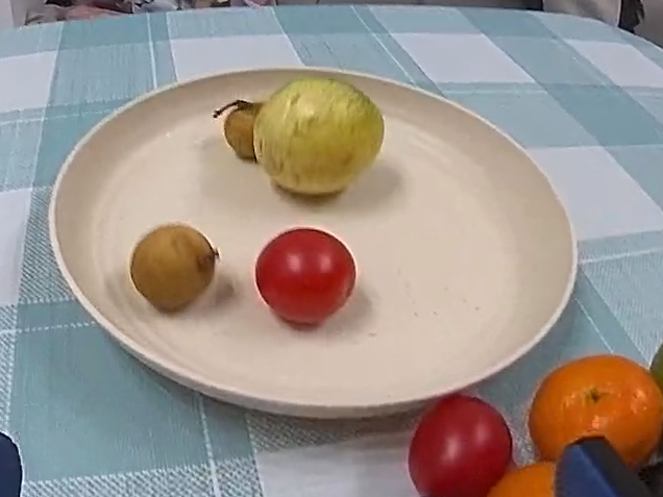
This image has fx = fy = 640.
| the red tomato at pixel column 305, row 271 or the cream plate farther away | the cream plate |
| the red tomato at pixel column 305, row 271 est. width | 3.1 cm |
